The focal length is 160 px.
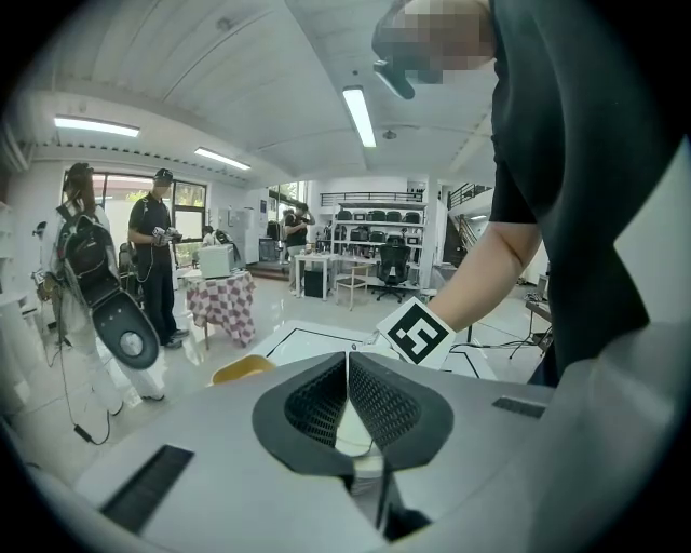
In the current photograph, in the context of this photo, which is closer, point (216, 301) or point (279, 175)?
point (216, 301)

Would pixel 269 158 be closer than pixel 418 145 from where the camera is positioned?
No

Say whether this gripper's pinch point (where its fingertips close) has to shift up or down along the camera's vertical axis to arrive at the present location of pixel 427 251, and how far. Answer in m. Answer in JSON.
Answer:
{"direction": "up", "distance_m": 0.686}

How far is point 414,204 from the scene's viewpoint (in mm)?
3463

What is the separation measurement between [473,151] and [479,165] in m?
1.11

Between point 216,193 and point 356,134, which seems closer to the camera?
point 356,134

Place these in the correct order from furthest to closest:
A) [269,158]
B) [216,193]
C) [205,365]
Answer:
[216,193]
[269,158]
[205,365]

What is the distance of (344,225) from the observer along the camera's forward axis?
13.086 feet

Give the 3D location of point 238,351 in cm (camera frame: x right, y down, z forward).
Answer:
(-119.1, 81.1, 147.4)

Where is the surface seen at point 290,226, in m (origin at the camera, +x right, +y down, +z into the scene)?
(-1.147, -0.997, 3.072)

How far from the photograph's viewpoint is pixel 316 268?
3347 mm

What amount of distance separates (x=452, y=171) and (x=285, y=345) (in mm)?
4903

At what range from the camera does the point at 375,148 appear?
309.5 centimetres

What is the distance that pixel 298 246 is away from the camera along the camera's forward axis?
315.7 cm

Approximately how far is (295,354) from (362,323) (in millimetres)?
2041

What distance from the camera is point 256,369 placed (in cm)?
31.5

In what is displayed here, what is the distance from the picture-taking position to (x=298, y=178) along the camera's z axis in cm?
433.9

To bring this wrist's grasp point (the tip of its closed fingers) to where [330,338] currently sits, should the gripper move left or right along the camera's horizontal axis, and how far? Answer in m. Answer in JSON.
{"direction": "left", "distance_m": 0.063}

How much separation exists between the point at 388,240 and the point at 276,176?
3.99 m

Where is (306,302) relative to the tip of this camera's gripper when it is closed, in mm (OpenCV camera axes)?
(-800, 442, 2850)

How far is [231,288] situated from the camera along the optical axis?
1.32 meters

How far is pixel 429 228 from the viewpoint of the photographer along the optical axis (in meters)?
3.78

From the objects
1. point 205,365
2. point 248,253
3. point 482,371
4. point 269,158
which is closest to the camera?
point 482,371

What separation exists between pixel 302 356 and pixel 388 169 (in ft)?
15.46

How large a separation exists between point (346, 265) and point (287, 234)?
1.64 m

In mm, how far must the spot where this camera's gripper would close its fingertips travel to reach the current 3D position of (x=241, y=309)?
1711

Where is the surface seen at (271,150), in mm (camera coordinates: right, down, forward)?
(-1775, -2895, 3010)
